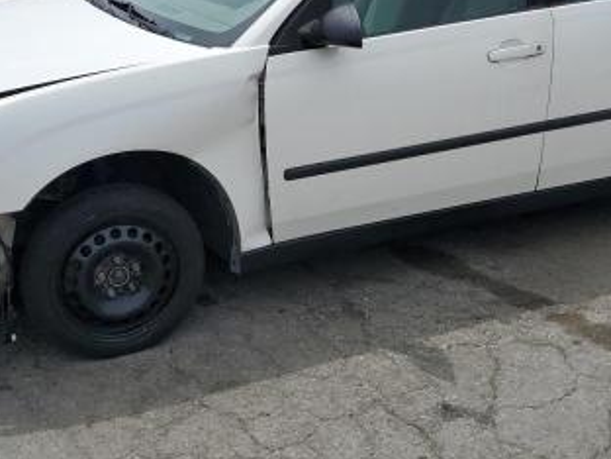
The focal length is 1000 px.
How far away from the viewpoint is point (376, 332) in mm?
3801

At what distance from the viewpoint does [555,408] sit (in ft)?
10.8

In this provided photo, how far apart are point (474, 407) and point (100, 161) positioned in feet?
4.93

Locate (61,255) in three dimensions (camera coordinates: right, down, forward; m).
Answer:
(-0.82, 0.09, 3.40)

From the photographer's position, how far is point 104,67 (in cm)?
337

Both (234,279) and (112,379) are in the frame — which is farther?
(234,279)

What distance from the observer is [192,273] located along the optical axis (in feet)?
12.0

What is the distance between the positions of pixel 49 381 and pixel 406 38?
177 centimetres

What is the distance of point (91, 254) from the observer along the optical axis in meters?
3.44

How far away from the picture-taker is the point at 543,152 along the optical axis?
4.12 meters

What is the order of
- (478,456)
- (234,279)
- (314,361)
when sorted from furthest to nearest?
1. (234,279)
2. (314,361)
3. (478,456)

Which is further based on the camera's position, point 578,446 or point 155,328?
point 155,328

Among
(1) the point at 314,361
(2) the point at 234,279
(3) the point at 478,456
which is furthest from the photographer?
(2) the point at 234,279

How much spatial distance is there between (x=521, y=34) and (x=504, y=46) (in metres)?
0.10

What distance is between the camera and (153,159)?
351 cm

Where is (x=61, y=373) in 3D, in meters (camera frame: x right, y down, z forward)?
(-0.85, 0.50, 3.56)

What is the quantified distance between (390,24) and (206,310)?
52.3 inches

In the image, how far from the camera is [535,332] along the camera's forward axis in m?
3.79

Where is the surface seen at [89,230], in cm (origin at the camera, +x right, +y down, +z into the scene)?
(-73, 0, 341)

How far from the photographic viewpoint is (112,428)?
10.6ft

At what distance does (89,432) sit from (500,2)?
7.30 feet

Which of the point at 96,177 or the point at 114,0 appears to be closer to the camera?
the point at 96,177

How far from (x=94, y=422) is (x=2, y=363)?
56 centimetres
